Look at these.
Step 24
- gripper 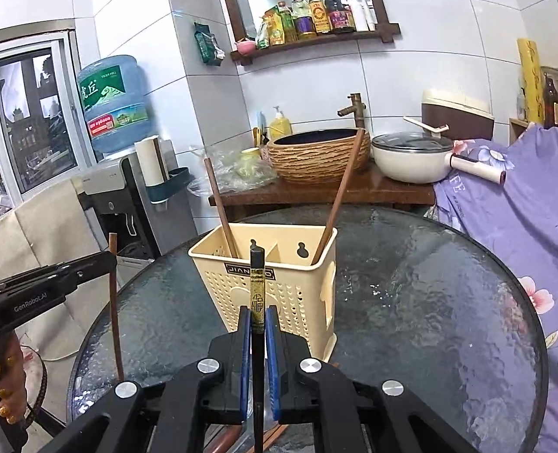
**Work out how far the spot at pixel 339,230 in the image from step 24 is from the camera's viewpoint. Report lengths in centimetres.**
Looks like 59.0 cm.

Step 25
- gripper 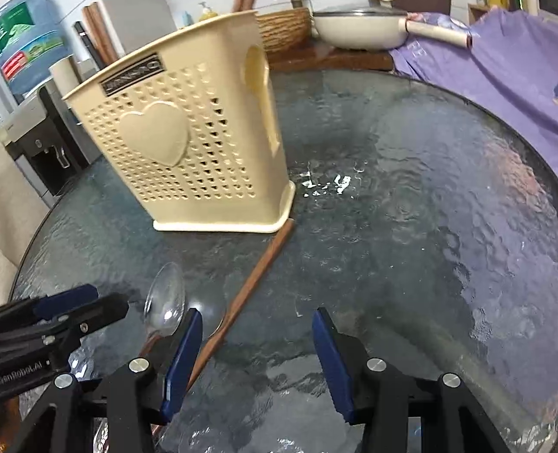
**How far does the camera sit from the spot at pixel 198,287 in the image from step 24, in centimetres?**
48.0 cm.

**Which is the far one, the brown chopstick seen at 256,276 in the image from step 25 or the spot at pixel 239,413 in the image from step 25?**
It's the brown chopstick seen at 256,276 in the image from step 25.

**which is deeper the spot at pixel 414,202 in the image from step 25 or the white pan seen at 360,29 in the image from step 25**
The white pan seen at 360,29 in the image from step 25 is deeper.

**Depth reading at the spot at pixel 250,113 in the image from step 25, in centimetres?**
Around 14.1 cm.

